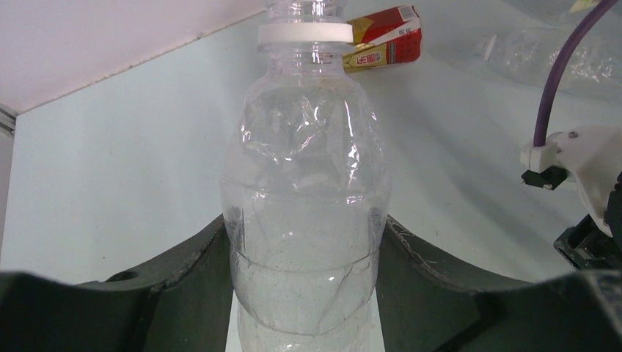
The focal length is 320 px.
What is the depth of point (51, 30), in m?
0.490
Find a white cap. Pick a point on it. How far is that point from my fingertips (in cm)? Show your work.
Where the fingertips would meet: pixel (308, 214), depth ≈ 14.9 cm
White cap: pixel (288, 32), depth ≈ 9.2 cm
Forward = object depth − fingertip depth = 9.2 − 14.9 = -5.7 cm
Right of the fingertips ≈ -0.5 cm
Down from the fingertips ≈ -6.0 cm
Distance = √(forward² + right² + down²) = √((-5.7)² + (-0.5)² + (-6.0)²) = 8.3 cm
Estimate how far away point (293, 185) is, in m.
0.091
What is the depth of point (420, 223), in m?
0.349
